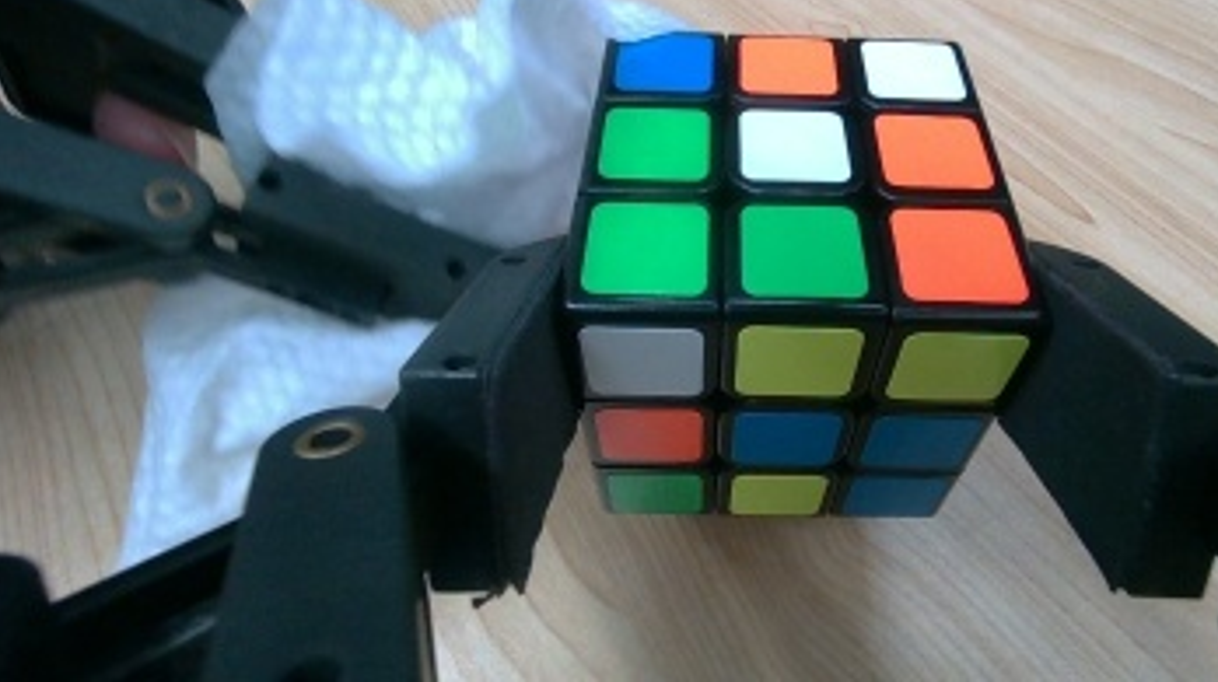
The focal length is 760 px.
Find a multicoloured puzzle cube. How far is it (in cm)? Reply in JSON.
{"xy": [803, 306], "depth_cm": 7.5}
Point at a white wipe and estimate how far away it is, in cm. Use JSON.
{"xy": [439, 117], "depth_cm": 10.9}
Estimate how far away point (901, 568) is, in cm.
15.0
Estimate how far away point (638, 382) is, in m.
0.084
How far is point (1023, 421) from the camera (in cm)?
8.5
